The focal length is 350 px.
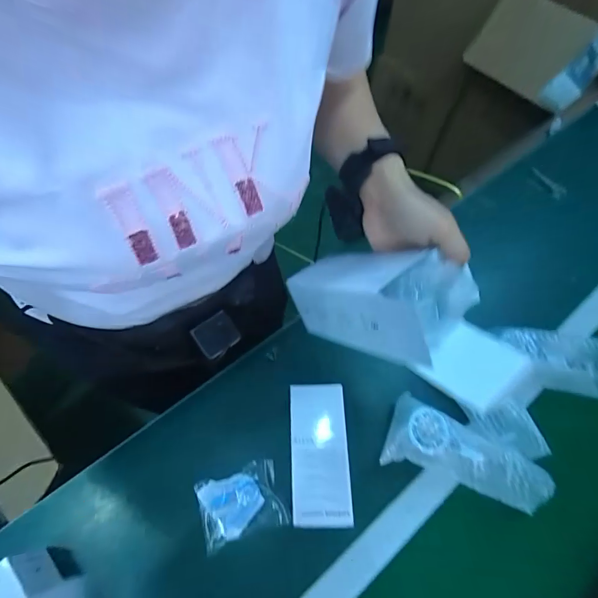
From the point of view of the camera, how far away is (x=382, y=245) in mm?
341

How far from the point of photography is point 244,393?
0.613 meters

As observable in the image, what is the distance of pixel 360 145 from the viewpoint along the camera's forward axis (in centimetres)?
34.4

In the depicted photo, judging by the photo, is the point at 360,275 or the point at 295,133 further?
the point at 360,275

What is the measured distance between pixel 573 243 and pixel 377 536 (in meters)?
0.671

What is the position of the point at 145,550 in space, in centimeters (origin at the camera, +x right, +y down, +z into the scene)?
(-21.5, 35.3, 49.8)

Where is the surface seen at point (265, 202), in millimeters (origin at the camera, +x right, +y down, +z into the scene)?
(-23, -67, 246)

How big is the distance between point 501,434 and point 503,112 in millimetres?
1177

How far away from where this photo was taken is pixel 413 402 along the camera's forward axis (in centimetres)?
49.9

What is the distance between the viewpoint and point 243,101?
0.205 m

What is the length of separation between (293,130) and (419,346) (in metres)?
0.186

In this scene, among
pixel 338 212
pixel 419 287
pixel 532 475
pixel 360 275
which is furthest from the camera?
pixel 532 475

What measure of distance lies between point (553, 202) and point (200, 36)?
0.850 metres

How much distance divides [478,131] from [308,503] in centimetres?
138.0

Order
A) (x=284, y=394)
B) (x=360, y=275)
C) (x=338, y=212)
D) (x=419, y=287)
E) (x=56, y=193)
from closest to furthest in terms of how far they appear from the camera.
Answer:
(x=56, y=193)
(x=419, y=287)
(x=360, y=275)
(x=338, y=212)
(x=284, y=394)

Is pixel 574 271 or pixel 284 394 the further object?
pixel 574 271

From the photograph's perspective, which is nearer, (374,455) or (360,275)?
(360,275)

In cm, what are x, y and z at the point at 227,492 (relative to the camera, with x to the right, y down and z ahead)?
(-9.3, 25.3, 46.5)

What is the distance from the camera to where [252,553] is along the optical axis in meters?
0.531

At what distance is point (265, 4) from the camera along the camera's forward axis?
18.5cm

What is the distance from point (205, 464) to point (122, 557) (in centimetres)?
15.2

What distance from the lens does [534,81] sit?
1038 mm

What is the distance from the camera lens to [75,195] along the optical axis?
176 millimetres
